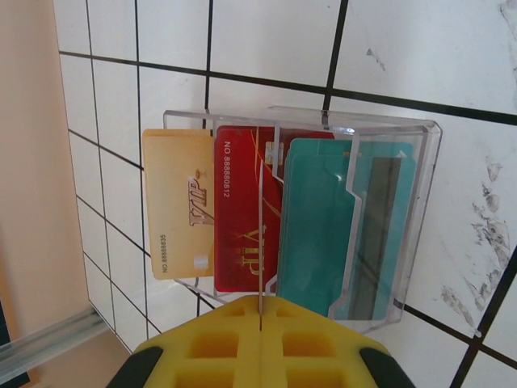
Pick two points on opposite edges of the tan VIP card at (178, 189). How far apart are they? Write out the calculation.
Actual span ~ 8.7 cm
Endpoints: (177, 129), (180, 277)
Span in pixels = sqrt((180 - 177)**2 + (277 - 129)**2) = 148 px
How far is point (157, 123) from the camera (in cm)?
28.7
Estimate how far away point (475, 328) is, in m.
0.145
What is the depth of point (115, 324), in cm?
48.8
